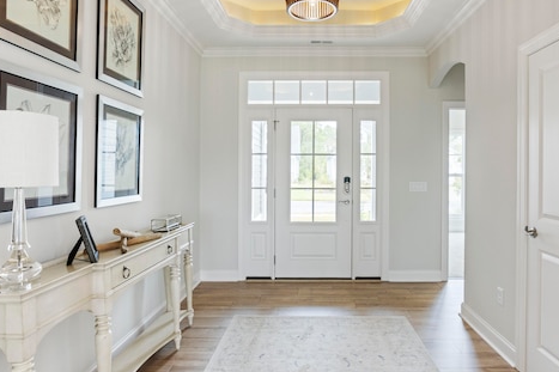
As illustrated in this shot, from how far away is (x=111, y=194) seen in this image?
267 cm

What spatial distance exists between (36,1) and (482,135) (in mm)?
3083

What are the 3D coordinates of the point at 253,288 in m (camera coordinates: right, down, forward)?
(-0.28, 1.15, 4.42)

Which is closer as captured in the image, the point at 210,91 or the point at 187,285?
the point at 187,285

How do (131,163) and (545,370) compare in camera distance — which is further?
(131,163)

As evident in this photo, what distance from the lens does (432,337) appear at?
3050 mm

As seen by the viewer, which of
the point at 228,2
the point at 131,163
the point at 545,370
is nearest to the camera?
the point at 545,370

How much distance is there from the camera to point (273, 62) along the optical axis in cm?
461

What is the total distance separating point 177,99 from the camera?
391cm

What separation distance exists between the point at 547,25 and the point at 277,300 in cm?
326

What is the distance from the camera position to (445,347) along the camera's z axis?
9.45 ft

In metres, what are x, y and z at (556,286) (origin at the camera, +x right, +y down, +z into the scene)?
(1.59, 0.58, 2.12)

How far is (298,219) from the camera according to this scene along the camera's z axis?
15.3 feet

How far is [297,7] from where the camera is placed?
3.06m

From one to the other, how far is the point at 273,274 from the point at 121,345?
2.16 metres

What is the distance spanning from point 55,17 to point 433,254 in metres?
4.26

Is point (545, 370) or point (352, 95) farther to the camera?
point (352, 95)

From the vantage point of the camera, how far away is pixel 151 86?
3280 mm

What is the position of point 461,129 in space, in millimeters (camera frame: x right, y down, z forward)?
(3513, -1086, 7103)

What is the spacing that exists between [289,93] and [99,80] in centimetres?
250

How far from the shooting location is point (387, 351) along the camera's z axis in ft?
9.28

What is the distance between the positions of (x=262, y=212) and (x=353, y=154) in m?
1.31

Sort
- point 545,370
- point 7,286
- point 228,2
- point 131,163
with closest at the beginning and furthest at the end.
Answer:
1. point 7,286
2. point 545,370
3. point 131,163
4. point 228,2
